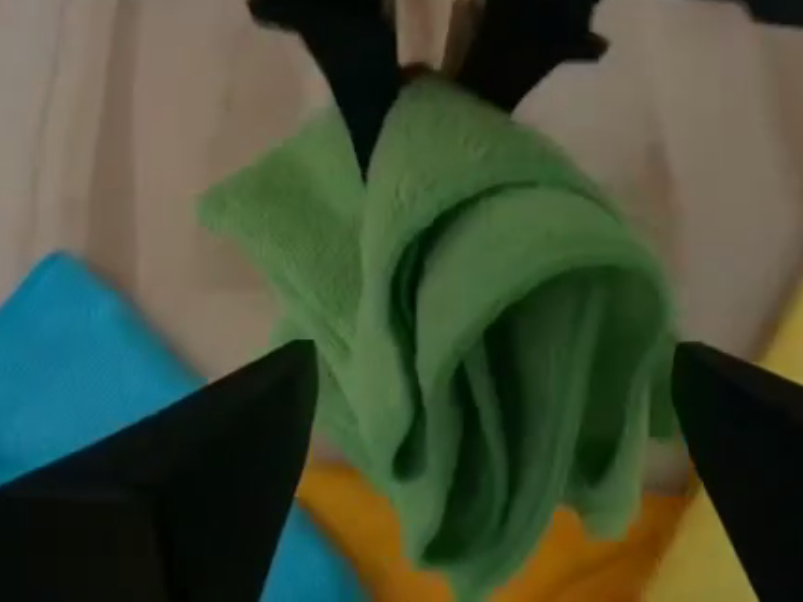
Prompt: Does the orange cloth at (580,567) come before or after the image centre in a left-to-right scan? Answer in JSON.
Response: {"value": "after"}

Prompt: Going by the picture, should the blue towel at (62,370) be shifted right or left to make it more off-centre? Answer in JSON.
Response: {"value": "left"}

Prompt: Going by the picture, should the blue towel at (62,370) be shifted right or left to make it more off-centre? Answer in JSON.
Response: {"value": "left"}

